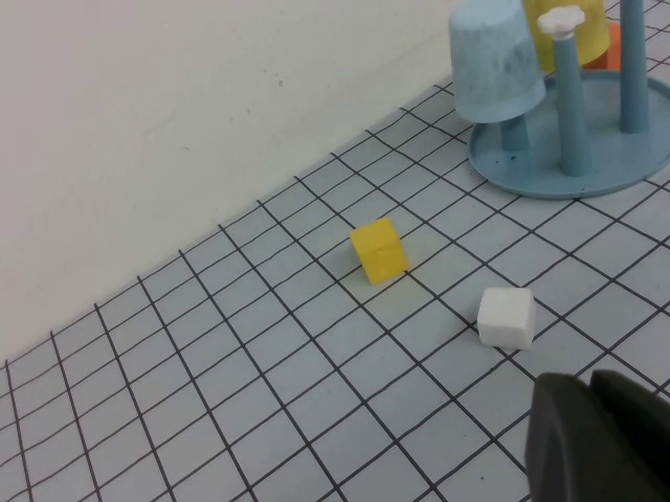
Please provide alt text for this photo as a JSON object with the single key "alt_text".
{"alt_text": "A yellow block and a white block on a white surface marked with a black grid, with a blue-grey stand holding upturned cups at the upper right."}
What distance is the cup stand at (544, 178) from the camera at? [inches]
22.8
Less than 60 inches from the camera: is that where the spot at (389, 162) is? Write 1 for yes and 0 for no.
1
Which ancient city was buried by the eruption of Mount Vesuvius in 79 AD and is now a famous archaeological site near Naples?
Pompeii
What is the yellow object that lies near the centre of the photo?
It is a small block, roughly cube-shaped.
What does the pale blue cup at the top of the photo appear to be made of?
It appears to be made of plastic.
